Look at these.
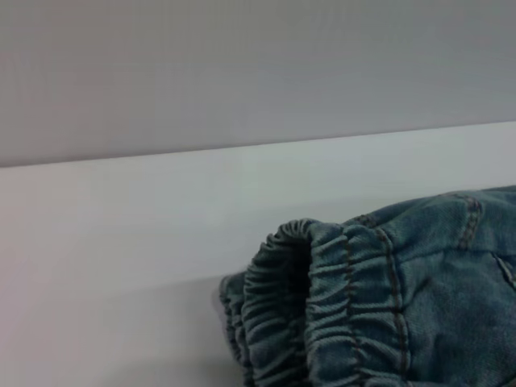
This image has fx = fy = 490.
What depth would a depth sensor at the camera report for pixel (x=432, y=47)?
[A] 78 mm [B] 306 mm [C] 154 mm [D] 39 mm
B
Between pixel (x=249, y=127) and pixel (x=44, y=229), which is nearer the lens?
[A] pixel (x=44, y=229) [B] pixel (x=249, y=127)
A
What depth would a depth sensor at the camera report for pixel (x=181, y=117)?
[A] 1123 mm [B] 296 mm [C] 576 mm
B
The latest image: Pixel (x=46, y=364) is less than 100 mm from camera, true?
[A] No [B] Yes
A
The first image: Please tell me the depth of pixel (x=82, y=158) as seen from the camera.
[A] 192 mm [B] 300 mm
B
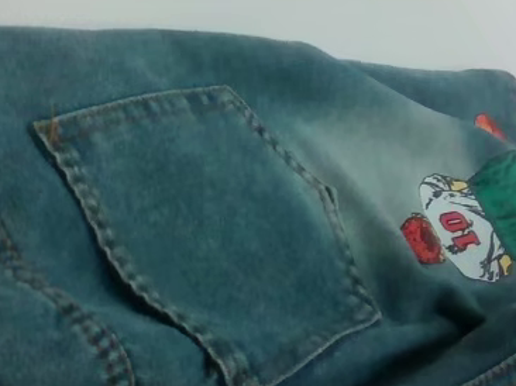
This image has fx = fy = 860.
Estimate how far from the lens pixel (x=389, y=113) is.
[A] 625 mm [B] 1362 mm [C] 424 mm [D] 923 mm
C
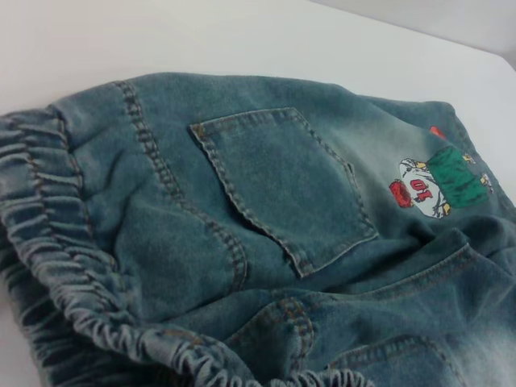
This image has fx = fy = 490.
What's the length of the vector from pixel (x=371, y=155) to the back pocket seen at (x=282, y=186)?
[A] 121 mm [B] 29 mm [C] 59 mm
A
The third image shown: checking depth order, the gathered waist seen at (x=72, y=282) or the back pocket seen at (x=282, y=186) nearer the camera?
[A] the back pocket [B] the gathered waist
B
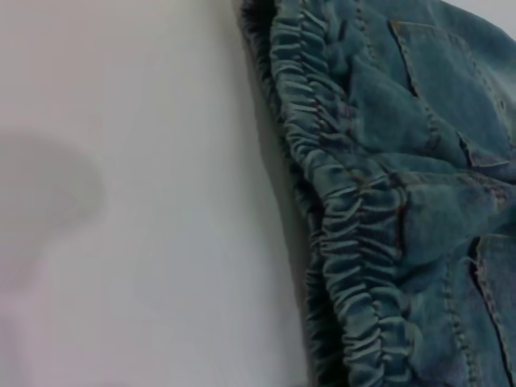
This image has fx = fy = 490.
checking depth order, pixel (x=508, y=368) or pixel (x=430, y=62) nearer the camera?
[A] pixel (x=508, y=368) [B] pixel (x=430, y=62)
A
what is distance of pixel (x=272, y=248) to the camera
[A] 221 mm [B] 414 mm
A
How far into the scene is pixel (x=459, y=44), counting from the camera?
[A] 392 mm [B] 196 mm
A
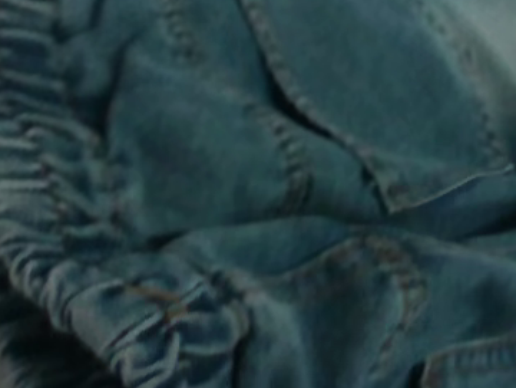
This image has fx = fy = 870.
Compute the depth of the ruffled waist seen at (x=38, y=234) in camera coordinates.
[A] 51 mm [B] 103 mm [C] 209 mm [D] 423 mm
C
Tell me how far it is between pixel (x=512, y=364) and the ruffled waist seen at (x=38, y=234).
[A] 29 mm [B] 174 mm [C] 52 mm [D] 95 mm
B
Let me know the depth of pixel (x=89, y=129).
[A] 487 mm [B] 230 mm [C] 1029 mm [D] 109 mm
B
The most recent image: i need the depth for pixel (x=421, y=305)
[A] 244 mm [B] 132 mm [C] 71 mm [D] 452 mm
A
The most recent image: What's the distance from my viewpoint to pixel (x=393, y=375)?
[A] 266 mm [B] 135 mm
A
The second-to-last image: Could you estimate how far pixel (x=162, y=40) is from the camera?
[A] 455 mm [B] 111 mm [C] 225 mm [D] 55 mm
C
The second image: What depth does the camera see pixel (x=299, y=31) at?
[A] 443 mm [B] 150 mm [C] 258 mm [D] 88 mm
A
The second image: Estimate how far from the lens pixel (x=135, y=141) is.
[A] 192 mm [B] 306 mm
B
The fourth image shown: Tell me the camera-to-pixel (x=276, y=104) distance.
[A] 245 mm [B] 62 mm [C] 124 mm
A
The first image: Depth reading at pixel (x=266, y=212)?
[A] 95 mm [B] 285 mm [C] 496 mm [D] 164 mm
B
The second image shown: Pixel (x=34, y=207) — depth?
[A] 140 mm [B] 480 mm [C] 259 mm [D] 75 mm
C
